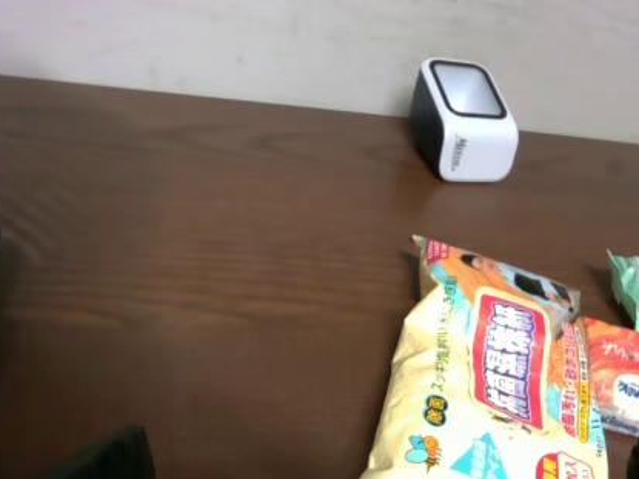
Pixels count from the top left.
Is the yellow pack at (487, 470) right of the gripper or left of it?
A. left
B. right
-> B. right
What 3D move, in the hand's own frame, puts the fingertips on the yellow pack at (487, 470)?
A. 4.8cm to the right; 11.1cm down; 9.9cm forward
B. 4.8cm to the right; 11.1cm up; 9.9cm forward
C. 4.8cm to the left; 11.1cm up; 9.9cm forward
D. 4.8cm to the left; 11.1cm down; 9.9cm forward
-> A. 4.8cm to the right; 11.1cm down; 9.9cm forward
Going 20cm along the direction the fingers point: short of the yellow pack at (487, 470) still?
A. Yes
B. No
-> B. No
